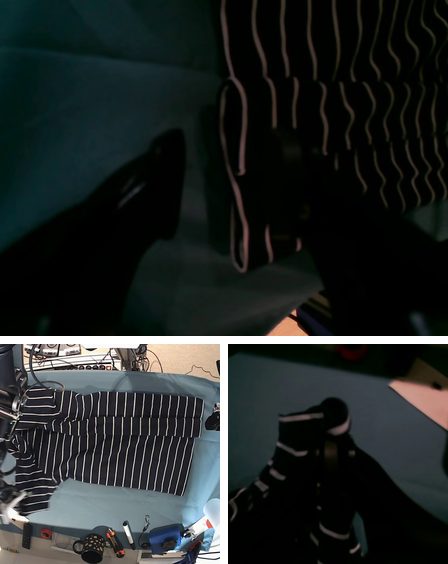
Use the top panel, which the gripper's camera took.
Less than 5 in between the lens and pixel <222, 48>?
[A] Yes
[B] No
B
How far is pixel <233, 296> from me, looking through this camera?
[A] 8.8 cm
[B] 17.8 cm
B
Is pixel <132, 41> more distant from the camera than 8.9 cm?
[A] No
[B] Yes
B
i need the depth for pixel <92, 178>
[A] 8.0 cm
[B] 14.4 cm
B
